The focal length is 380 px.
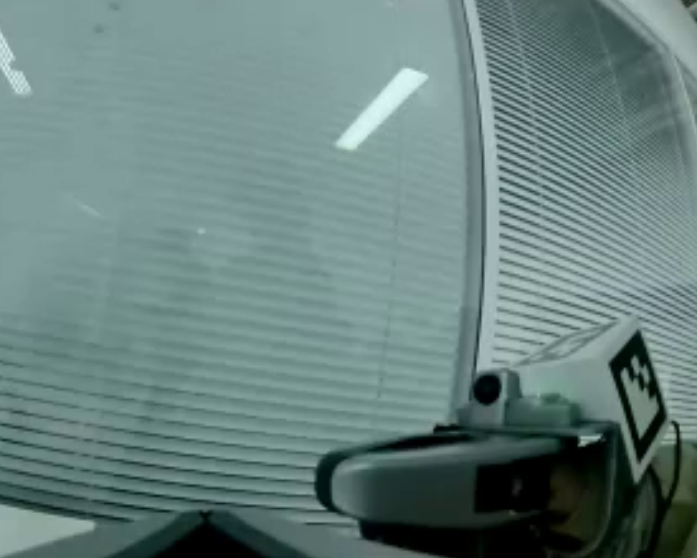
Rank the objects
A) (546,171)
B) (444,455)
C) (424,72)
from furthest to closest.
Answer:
1. (546,171)
2. (424,72)
3. (444,455)

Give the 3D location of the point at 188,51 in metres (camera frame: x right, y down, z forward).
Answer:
(-0.236, -0.387, 0.559)

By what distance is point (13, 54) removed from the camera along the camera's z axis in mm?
436

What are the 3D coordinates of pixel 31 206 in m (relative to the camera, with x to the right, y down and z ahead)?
(-0.439, -0.122, 0.422)

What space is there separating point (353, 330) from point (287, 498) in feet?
0.906

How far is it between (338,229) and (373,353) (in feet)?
0.660

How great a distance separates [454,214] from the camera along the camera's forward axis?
719mm

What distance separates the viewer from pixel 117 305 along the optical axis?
0.457 meters

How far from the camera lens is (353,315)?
60.3 centimetres

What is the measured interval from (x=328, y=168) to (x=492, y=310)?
38.2 cm

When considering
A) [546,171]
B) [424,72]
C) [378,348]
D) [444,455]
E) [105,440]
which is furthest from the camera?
[546,171]

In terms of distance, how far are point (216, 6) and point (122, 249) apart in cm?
47.7

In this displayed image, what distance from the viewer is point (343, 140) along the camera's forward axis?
2.114 ft

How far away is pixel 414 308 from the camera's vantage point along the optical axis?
25.68 inches

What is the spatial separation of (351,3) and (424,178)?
38.2 cm

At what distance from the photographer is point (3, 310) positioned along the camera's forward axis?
1.261 ft

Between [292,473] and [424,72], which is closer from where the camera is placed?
[292,473]

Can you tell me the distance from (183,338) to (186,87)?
1.311 feet

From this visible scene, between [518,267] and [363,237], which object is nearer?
[363,237]

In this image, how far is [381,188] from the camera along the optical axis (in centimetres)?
65.9

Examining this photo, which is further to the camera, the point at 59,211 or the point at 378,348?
the point at 378,348

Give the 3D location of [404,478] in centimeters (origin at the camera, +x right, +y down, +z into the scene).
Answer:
(2.4, 7.1, 13.3)

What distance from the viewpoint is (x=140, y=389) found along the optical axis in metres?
0.453
